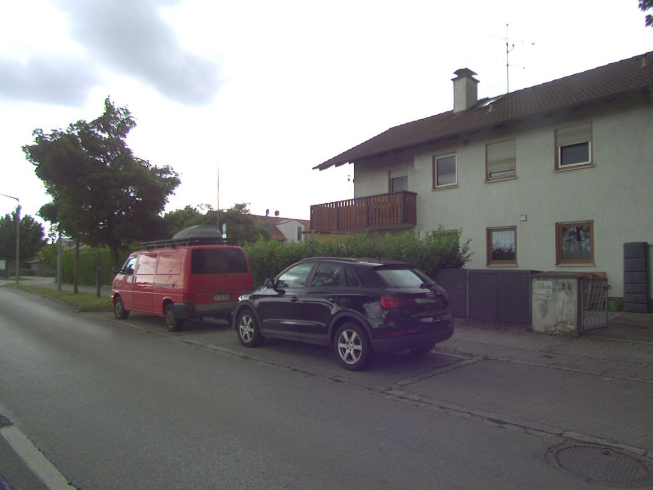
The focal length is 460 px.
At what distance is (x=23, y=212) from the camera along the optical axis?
48.1m

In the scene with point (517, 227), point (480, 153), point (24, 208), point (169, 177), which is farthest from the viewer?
point (24, 208)

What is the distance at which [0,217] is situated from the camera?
47.4 m

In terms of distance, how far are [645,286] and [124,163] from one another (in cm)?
1640

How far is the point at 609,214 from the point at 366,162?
358 inches

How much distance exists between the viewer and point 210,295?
1020 centimetres

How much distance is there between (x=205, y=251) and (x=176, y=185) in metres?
7.93

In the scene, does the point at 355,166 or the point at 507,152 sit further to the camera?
the point at 355,166

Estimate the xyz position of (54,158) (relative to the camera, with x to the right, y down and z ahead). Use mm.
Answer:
(-8447, -2625, 14887)

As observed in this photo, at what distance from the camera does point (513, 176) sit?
14509mm

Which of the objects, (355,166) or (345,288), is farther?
(355,166)

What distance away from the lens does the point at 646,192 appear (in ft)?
38.0

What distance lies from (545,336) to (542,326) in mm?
187

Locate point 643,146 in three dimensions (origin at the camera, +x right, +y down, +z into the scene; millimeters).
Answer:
(8409, -2536, 11681)

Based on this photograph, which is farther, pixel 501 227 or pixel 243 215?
pixel 243 215

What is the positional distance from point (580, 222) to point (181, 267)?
10.9 m

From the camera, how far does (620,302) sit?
39.1 ft

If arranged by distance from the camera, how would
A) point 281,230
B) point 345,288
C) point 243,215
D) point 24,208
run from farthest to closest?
point 281,230 → point 24,208 → point 243,215 → point 345,288

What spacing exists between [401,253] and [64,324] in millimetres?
9201

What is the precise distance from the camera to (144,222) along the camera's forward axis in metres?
16.0

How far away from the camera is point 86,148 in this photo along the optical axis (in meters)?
15.5

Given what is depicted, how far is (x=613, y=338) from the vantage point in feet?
28.5

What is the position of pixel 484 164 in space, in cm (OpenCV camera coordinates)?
(534, -265, 1518)
